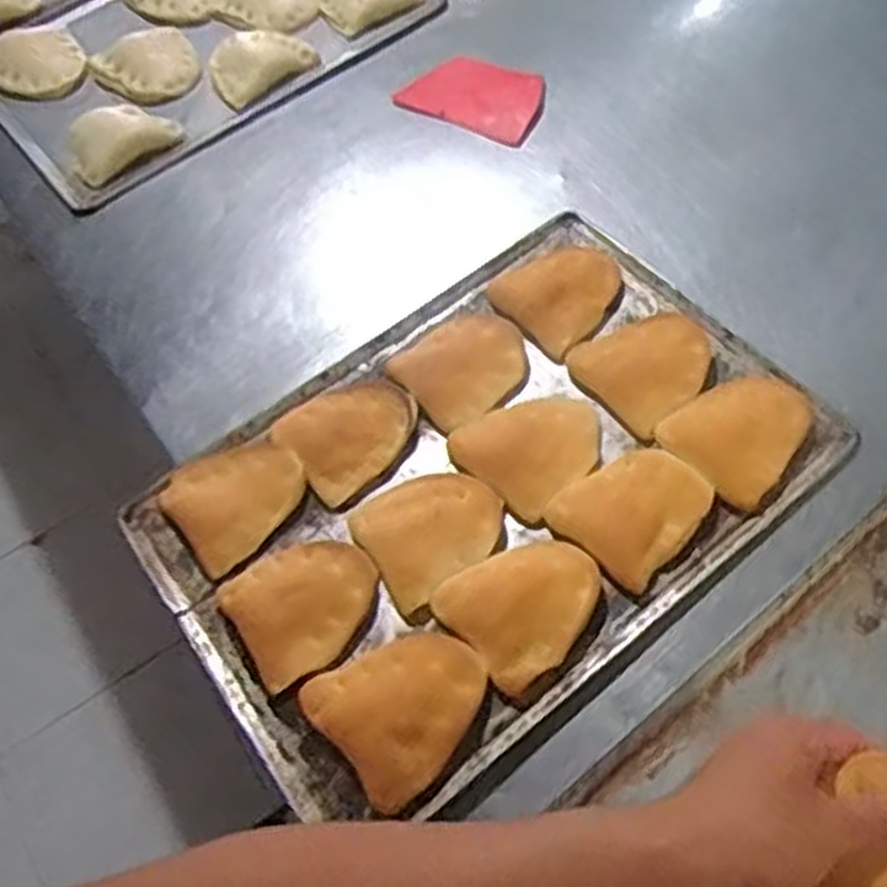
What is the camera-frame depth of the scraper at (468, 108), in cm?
93.1
